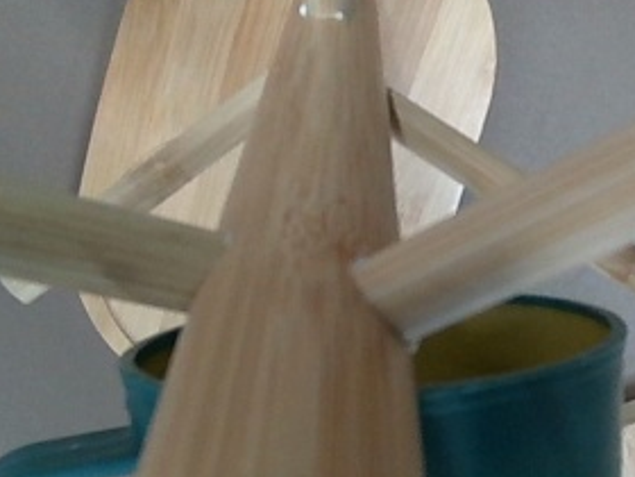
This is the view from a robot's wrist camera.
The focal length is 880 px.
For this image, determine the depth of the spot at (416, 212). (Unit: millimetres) Approximately 344 millimetres.
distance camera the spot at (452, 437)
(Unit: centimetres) About 10 centimetres from the camera.
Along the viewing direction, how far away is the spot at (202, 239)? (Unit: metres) I'd say 0.10 metres.
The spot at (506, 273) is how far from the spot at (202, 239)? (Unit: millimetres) roughly 35 millimetres
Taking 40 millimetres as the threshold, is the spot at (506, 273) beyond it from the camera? yes
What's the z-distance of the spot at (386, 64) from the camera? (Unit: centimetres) Around 32 centimetres.
